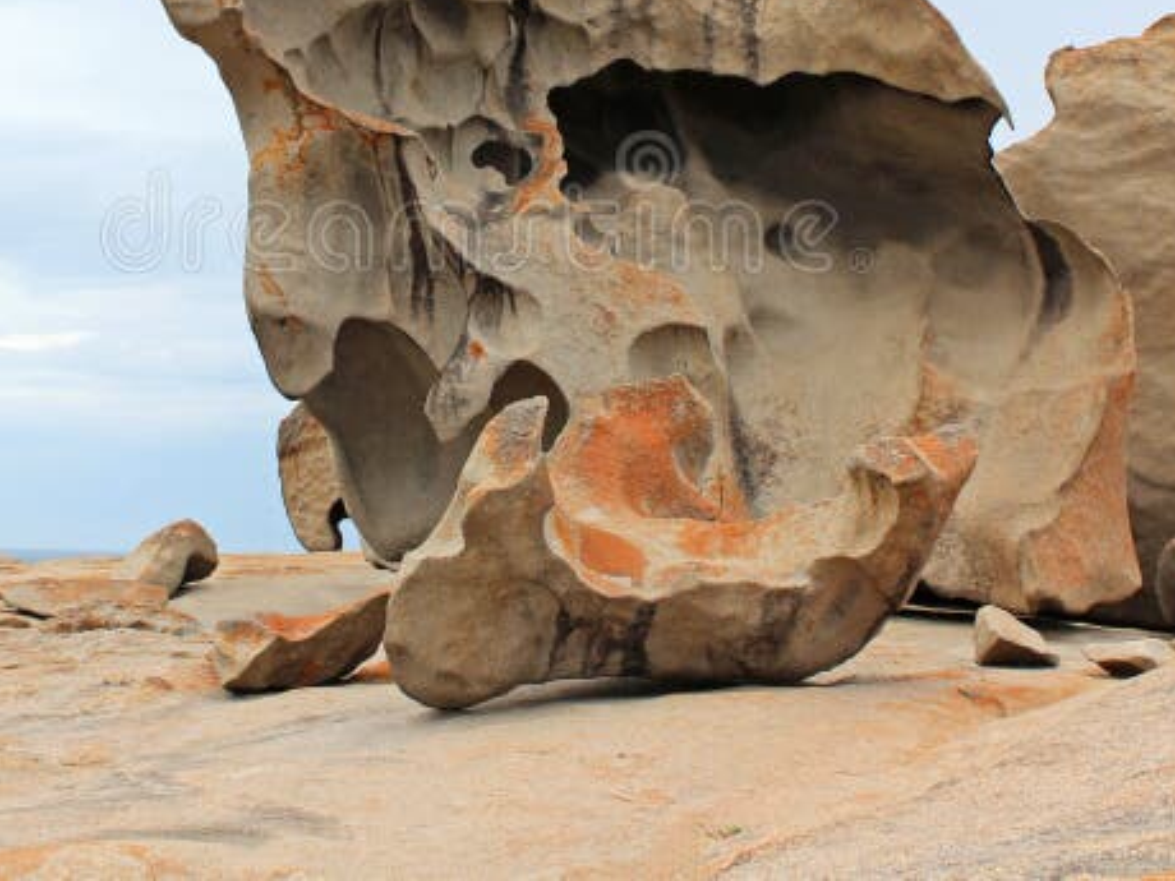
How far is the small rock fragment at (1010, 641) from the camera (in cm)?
493.4
